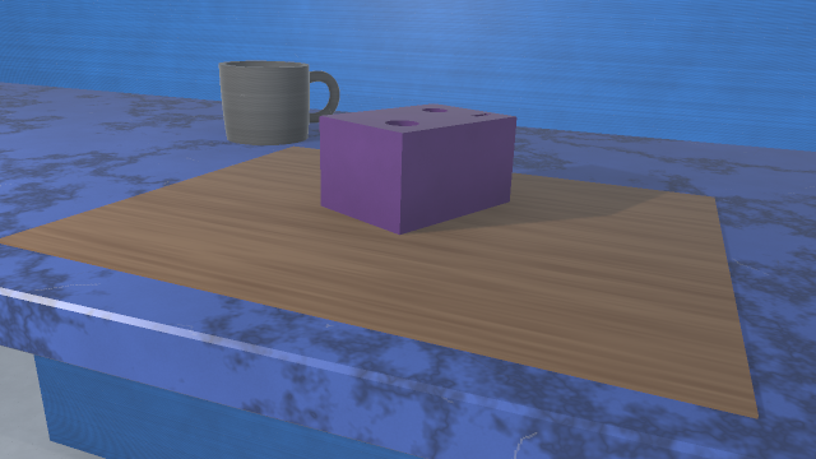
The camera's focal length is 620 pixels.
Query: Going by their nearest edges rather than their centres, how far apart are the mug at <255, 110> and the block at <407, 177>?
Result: 16.9 cm
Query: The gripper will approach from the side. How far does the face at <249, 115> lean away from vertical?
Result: 3°
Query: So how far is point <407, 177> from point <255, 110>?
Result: 25.8 cm
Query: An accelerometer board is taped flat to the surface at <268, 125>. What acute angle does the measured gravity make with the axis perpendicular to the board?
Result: 86°
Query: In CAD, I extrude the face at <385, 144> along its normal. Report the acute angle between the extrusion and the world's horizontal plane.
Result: 0°
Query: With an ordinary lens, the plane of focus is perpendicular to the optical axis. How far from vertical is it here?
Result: 19°
